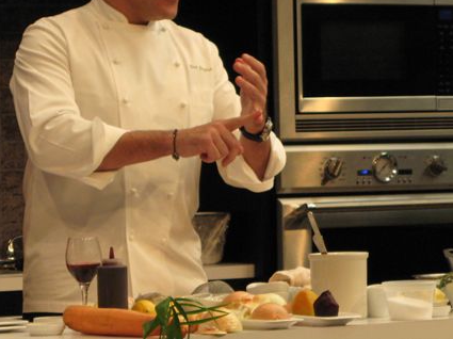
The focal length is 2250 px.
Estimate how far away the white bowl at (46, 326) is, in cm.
403.7
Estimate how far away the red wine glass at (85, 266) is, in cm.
435.9
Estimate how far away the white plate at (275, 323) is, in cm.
400.7
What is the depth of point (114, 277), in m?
4.177
